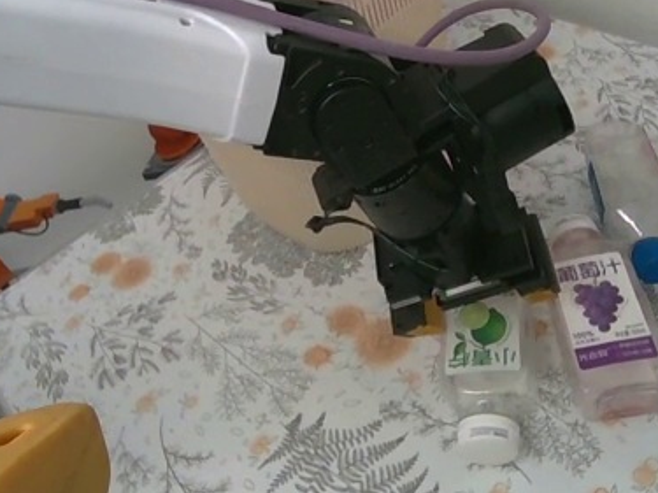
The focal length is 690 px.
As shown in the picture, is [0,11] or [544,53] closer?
[0,11]

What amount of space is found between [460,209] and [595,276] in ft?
0.525

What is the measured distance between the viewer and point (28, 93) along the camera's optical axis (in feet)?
0.957

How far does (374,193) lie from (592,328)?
0.678 feet

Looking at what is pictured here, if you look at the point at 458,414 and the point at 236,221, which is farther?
the point at 236,221

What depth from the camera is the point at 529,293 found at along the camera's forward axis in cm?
44.2

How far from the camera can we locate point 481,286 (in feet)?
1.429

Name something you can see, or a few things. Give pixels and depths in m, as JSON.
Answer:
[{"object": "purple label", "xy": [607, 328], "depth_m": 0.462}, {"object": "green label", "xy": [485, 355], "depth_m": 0.476}, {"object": "blue cap", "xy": [653, 260], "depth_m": 0.491}]

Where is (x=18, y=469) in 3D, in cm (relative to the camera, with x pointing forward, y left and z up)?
(8.1, 3.4, -2.4)

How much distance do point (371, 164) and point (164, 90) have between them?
0.104 metres

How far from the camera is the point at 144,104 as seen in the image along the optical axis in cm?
30.6

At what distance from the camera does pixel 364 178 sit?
0.347 metres

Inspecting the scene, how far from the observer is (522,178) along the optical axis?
2.094 feet

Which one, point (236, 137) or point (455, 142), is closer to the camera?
point (236, 137)

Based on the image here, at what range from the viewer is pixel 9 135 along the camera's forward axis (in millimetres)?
759

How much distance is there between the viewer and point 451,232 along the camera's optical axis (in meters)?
0.400

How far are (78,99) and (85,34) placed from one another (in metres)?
0.029

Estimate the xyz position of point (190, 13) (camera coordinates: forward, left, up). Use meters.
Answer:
(0.297, 0.059, 0.101)
